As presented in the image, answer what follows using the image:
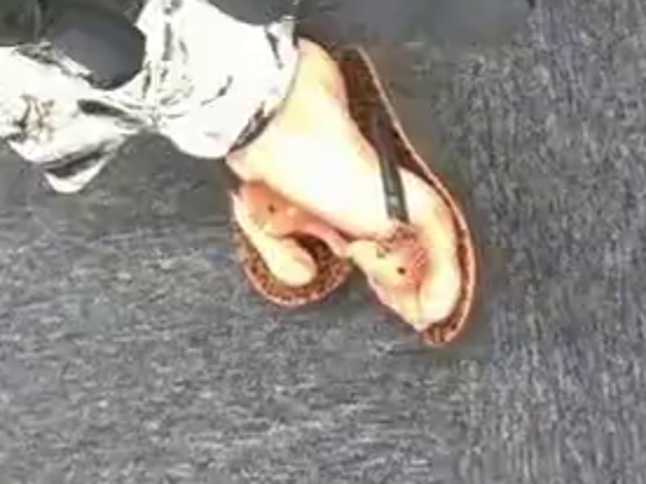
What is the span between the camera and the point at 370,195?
1.952 ft

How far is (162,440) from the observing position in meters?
0.728

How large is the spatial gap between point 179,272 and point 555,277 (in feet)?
0.911

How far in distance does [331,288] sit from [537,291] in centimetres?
14.4

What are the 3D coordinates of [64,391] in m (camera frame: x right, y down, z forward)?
(-0.201, 0.117, 0.764)

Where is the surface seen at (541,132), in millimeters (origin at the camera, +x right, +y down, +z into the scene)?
(149, -74, 702)

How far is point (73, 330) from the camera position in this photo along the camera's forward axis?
77.6cm

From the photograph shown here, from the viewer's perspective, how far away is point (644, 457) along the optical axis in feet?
2.061

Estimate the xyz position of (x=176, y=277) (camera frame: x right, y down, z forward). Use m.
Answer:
(-0.112, 0.028, 0.760)

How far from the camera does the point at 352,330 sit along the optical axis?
707mm

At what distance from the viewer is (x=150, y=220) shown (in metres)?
0.780

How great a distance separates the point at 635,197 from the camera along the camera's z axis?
0.672 m

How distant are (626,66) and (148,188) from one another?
360 millimetres

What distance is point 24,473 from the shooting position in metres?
0.756

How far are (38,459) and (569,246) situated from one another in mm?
425

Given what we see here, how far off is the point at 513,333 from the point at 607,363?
0.207 ft

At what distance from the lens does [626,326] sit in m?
0.652
